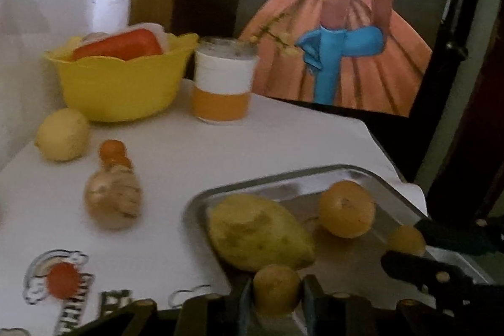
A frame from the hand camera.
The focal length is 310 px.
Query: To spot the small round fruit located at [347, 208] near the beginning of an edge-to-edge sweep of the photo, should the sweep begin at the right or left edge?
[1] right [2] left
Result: [1]
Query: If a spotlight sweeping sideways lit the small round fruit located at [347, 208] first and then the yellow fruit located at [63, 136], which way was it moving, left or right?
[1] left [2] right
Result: [1]
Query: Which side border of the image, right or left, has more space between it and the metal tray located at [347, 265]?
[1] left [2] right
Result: [1]
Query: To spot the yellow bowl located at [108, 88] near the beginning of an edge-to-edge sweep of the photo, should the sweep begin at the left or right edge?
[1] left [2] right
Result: [1]
